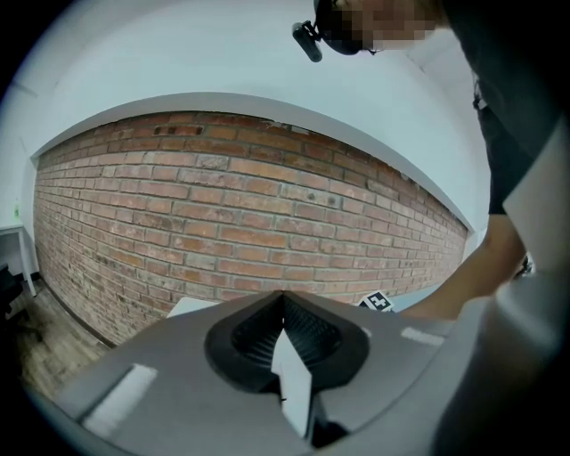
please estimate depth for the spot at <274, 260>
[m]
0.466 metres
What distance separates the spot at <288, 118> from the camera in m?
0.348 metres
Which is closer to where the photo was taken from, the spot at <375, 207> or the spot at <228, 122>?
The spot at <228, 122>
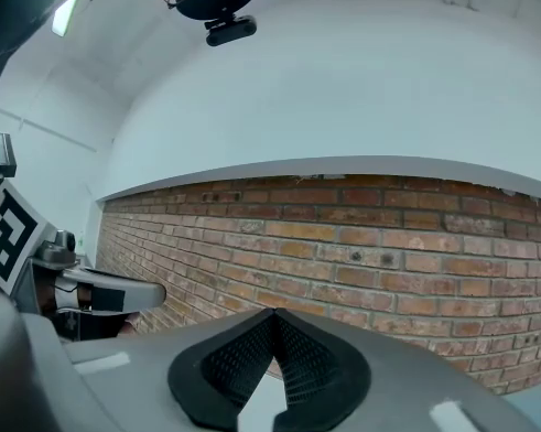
please estimate depth for the spot at <131, 250>
[m]
1.011 metres
What distance separates the spot at <214, 303> from the camera in m?
0.577 metres
Which is closer to where the photo was taken from, the spot at <125, 205> or the spot at <392, 270>?
The spot at <392, 270>
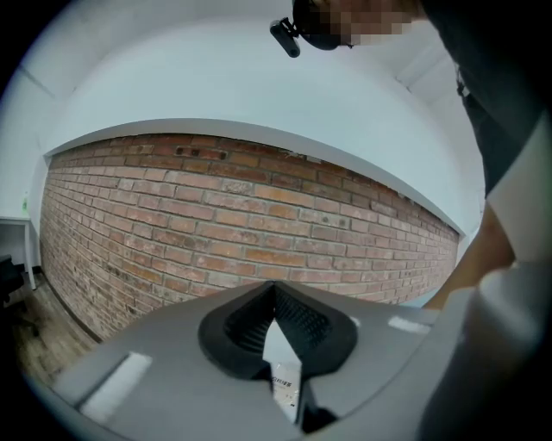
please estimate depth for the spot at <354, 139>
[m]
0.382 metres
What distance separates the spot at <305, 231> from the camera in m?
0.484 metres
